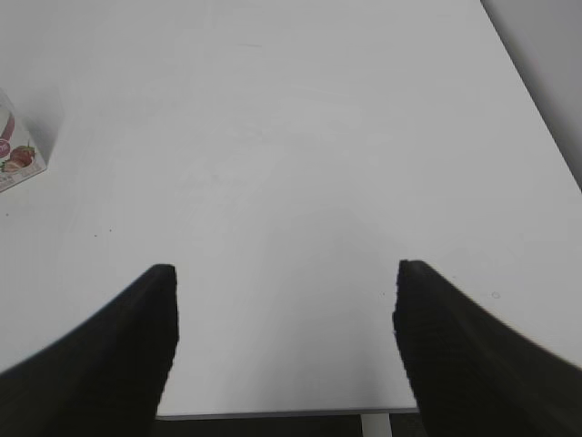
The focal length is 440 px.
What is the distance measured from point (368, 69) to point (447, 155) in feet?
0.51

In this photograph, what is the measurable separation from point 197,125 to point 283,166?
11.2 cm

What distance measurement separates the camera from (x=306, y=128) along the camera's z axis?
48.7 centimetres

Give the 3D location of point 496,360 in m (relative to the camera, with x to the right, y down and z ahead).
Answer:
(0.034, 0.026, 0.074)

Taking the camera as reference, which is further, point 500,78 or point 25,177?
point 500,78

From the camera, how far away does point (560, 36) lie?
0.51 metres

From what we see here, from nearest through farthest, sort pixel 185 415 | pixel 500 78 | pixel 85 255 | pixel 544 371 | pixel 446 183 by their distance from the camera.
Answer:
pixel 544 371, pixel 185 415, pixel 85 255, pixel 446 183, pixel 500 78

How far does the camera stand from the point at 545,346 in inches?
13.64

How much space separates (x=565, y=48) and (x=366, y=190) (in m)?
0.29

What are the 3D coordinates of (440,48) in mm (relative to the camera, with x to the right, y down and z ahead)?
(187, -194, 570)

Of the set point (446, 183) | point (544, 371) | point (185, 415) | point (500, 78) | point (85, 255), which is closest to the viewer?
point (544, 371)

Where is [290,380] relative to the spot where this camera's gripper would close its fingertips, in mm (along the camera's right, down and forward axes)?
(-1, 106, 210)

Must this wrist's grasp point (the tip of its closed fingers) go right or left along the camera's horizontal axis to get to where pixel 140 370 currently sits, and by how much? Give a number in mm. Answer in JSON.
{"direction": "left", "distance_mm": 31}

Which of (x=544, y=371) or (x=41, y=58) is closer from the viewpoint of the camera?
(x=544, y=371)

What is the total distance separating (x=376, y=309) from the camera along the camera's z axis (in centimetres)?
36.3

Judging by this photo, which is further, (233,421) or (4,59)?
(4,59)

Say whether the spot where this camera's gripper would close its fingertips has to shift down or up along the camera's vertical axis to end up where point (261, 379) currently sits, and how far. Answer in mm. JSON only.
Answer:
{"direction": "down", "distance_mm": 106}

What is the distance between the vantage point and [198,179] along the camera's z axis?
1.461 ft

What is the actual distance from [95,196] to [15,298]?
0.11 m

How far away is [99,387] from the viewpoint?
0.243 ft

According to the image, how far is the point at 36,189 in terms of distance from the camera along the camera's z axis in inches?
17.25

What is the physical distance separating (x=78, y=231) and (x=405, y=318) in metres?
0.37

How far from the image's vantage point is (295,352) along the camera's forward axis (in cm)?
34.3

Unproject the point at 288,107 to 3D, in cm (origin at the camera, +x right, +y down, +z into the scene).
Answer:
(-0.5, -10.7, 50.7)

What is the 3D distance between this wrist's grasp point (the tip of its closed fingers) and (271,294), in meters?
0.26

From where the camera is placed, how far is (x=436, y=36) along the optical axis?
1.916 ft

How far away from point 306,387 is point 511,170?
29.3cm
